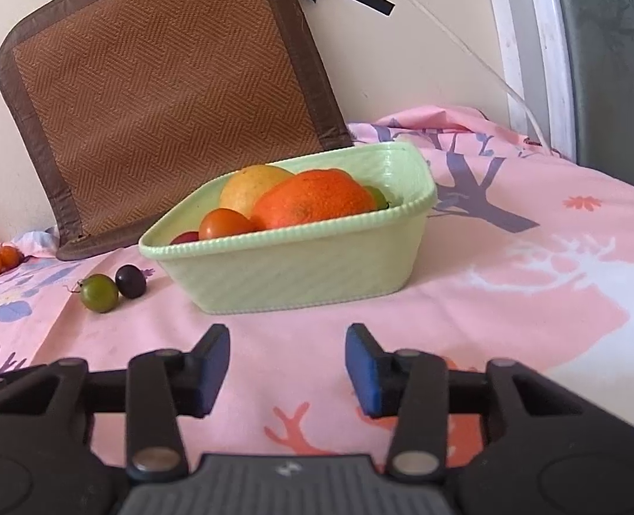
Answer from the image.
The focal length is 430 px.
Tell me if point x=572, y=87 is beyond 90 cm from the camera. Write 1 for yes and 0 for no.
0

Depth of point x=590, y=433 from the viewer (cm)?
around 6.0 cm

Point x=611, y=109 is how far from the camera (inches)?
around 15.1 in

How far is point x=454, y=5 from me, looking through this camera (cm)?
around 49.2 cm

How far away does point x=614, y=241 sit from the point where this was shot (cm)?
around 22.7 cm

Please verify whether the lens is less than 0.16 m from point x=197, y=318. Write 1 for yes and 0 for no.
0

